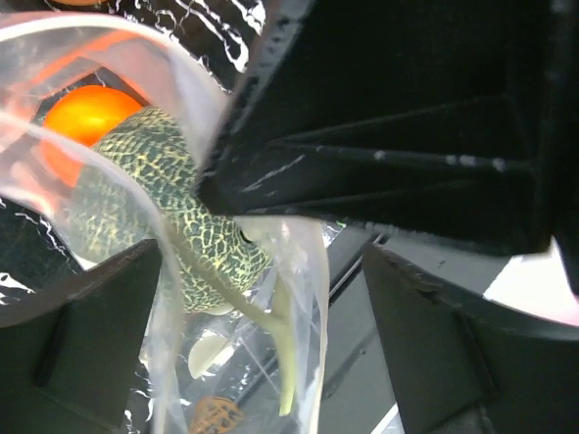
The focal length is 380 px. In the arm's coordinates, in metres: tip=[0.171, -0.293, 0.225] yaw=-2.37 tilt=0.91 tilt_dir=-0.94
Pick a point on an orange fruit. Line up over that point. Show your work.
Orange fruit: at (90, 110)
Going straight down, the gripper lands at: (224, 229)
Gap right in the picture ≈ -0.098 m
Gap up in the picture ≈ 0.084 m
Picture right, in the arm's axes = (cos(yaw), sin(yaw)) = (cos(-2.37), sin(-2.37)) = (-0.717, -0.697)
Picture up, in the arm's axes = (-sin(yaw), cos(yaw)) = (0.697, -0.717)
Move = gap right × picture right + gap up × picture up = -0.098 × (-0.717, -0.697) + 0.084 × (0.697, -0.717) = (0.129, 0.008) m
Goal = tip + move = (0.171, -0.293) + (0.129, 0.008) = (0.300, -0.285) m
Length of the move = √(0.129² + 0.008²) = 0.129 m
Already lined up (within 0.02 m)? 0.129 ≥ 0.02, so no
